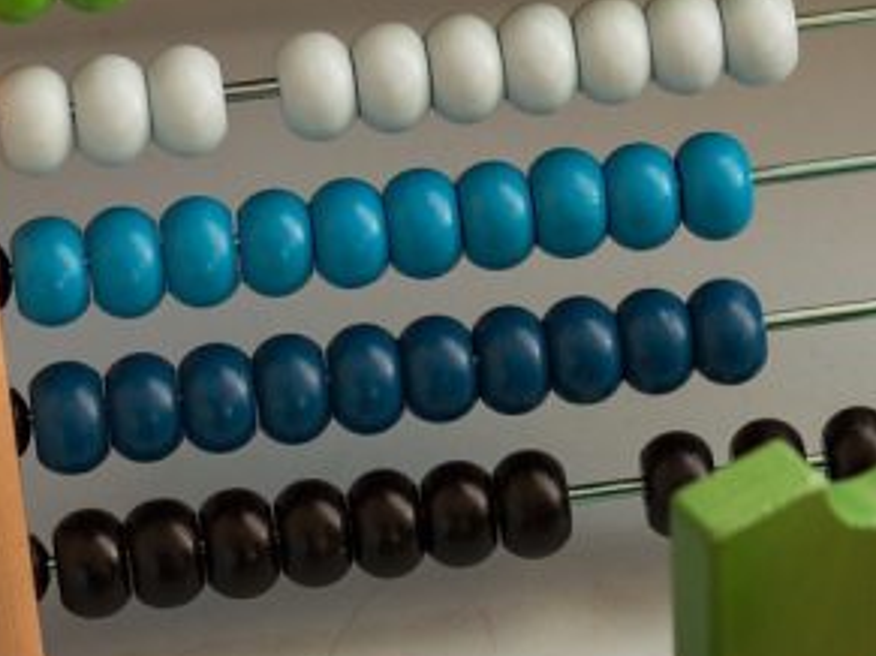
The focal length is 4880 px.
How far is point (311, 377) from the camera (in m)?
0.998
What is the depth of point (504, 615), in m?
1.012
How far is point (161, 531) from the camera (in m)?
0.990
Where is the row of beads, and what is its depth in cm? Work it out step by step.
Position in the image: (377, 230)
Edge pixels: (10, 272), (751, 182)
Size in the image = √((751 − 10)² + (272 − 182)²) = 746 px
True size ≈ 15.2 cm
Distance = focal length × true size ÷ size in the image = 4880 × 15.2 ÷ 746 = 99.4 cm
